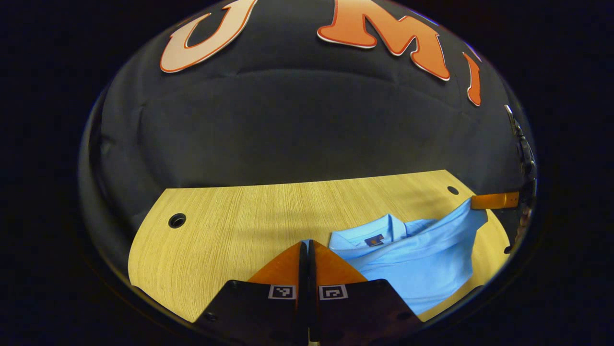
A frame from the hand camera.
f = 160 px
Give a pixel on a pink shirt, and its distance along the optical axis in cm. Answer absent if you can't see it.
absent
Give the depth of the wooden table at (230, 226) relative to the camera. In cm, please. Answer absent if you can't see it.
28
The spot at pixel (239, 87) or the blue shirt, farther from camera? Answer absent if you can't see it.
spot at pixel (239, 87)
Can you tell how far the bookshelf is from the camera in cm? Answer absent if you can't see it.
absent
